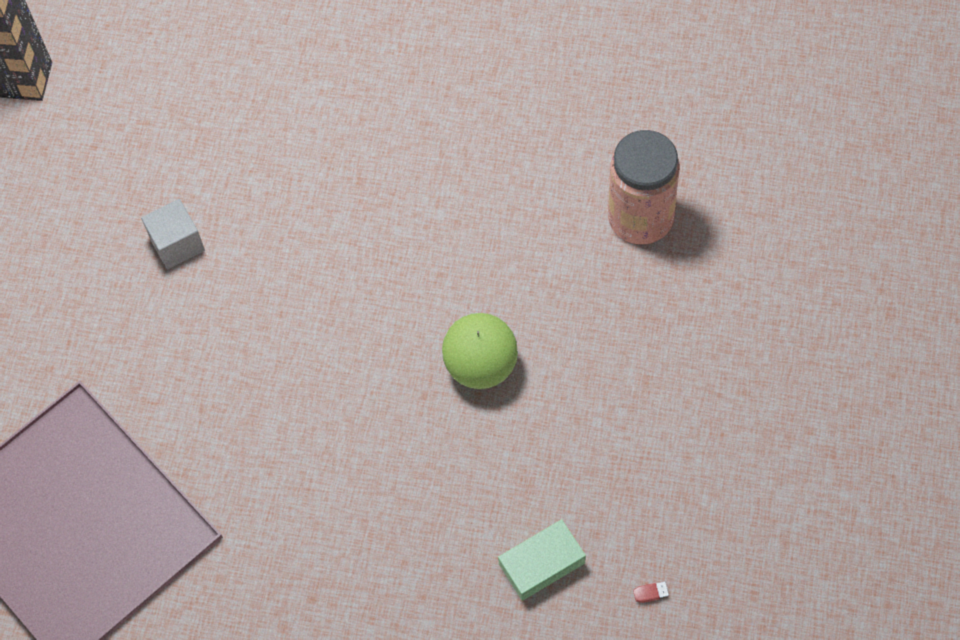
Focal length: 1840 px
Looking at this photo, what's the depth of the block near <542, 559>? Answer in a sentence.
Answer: The depth is 1.84 metres.
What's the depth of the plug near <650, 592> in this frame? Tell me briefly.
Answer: 1.84 metres from the camera.
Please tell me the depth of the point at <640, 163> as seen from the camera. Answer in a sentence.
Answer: I'd estimate 1.91 metres.
